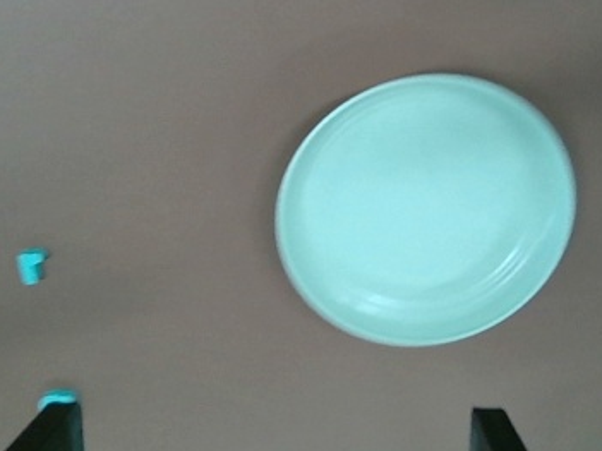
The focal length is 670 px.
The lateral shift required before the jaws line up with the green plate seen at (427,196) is 8.4 cm right.
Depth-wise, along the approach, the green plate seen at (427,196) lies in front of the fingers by 30.1 cm.
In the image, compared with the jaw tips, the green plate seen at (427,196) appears higher.
